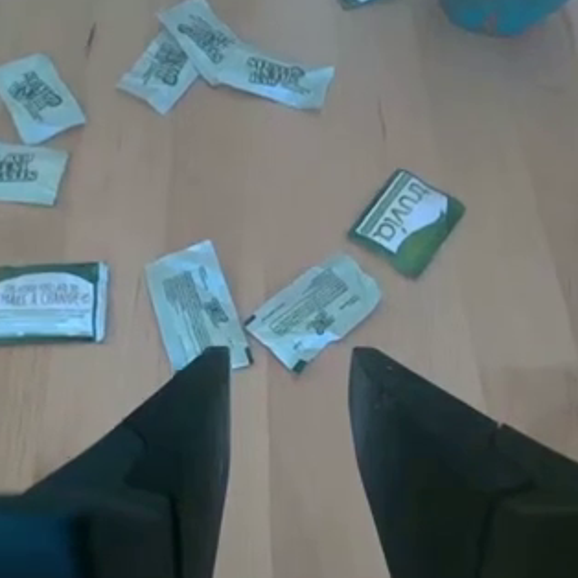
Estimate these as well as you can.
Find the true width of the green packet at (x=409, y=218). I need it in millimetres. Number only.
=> 39
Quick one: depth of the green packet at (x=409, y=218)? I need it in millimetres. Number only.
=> 295
